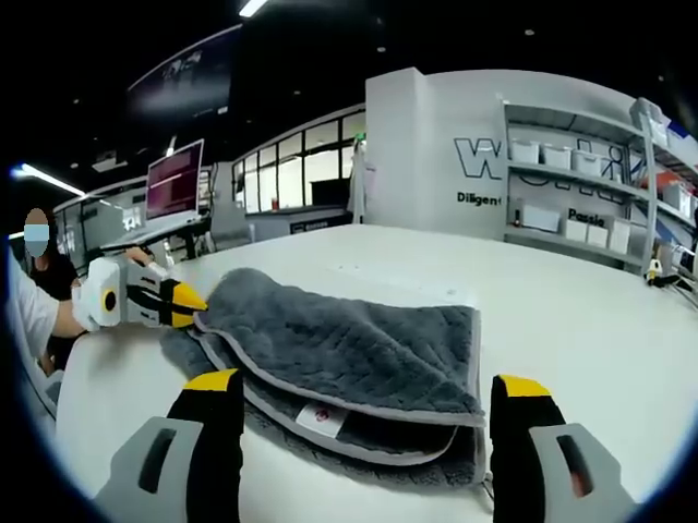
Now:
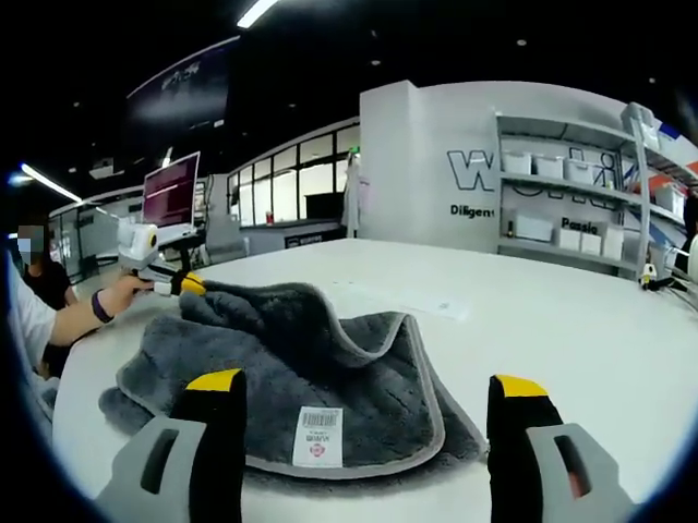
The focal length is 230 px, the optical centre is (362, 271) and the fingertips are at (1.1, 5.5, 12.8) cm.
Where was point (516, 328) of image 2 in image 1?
[523, 316]
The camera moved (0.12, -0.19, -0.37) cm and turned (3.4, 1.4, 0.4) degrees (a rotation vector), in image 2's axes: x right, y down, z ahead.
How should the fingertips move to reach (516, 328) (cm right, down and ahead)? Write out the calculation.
In image 1: (523, 316)
Lens distortion: too large to triangulate
Estimated depth ≈ 27.3 cm
Right of the camera ≈ 22.3 cm
Down from the camera ≈ 8.3 cm
Offset = (right, down, depth) − fingertips = (22.3, 8.3, 27.3) − (1.1, 5.5, 12.8) = (21.2, 2.8, 14.5) cm
Would the fingertips close on that exact spot? no
